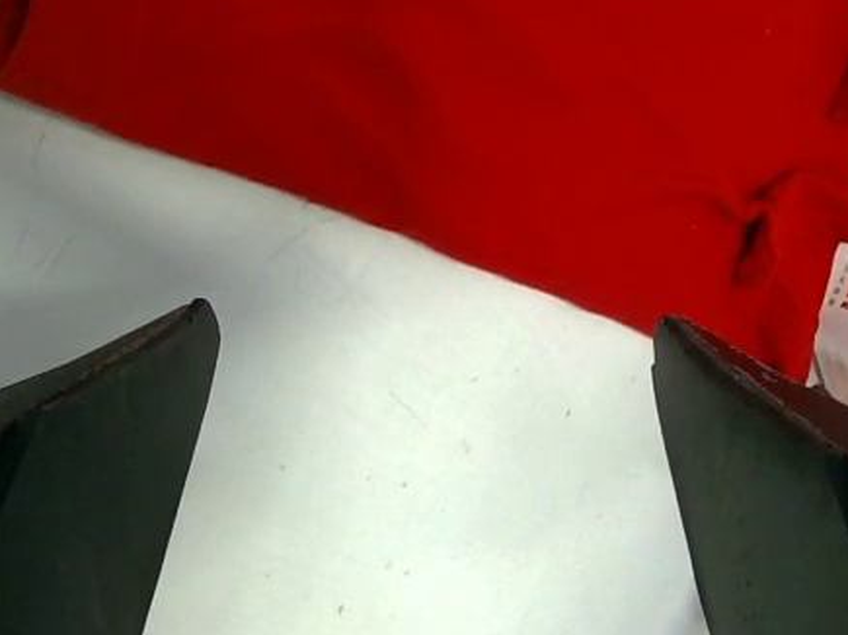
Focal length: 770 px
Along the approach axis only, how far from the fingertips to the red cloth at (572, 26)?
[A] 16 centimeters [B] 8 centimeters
[A]
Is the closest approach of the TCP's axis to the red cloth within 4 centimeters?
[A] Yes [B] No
[B]
